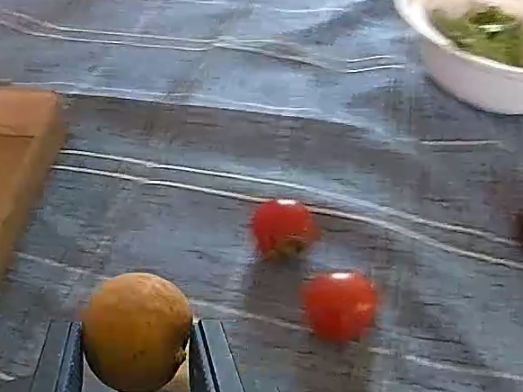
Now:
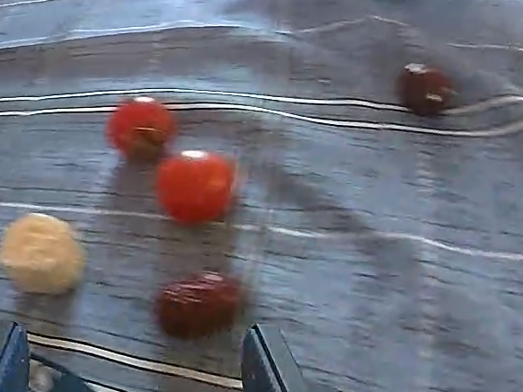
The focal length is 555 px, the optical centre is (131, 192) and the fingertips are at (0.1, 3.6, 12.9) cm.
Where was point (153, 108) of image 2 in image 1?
[299, 213]
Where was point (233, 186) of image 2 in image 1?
[373, 309]
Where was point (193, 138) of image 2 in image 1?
[326, 244]
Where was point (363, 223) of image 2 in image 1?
[482, 360]
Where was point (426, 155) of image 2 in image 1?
out of view
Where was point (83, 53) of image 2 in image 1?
[201, 122]
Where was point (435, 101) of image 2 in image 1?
out of view
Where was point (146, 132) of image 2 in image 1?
[297, 241]
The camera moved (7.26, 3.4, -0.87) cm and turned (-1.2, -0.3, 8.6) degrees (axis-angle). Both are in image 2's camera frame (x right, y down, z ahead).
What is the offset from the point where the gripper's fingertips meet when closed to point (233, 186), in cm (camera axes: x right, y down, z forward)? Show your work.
Same point in image 1: (373, 309)
Lens distortion: too large to triangulate
Estimated depth ≈ 23.4 cm
Right of the camera = (x - centre x) * depth / focal length = (233 - 131) * 23.4 / 555 = 4.3 cm
Down from the camera = (y - centre y) * depth / focal length = (186 - 192) * 23.4 / 555 = -0.3 cm
Offset = (right, down, depth) - fingertips = (4.3, -0.3, 23.4) - (0.1, 3.6, 12.9) = (4.2, -3.9, 10.5) cm
If I closed now, would that point be between the fingertips? no
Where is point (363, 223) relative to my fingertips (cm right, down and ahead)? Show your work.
Same point in image 1: (482, 360)
Lens distortion: too large to triangulate
Estimated depth ≈ 21.4 cm
Right of the camera ≈ 9.6 cm
Down from the camera ≈ 1.3 cm
Offset = (right, down, depth) - fingertips = (9.6, 1.3, 21.4) - (0.1, 3.6, 12.9) = (9.5, -2.3, 8.5) cm
If I closed now, would that point be between the fingertips? no
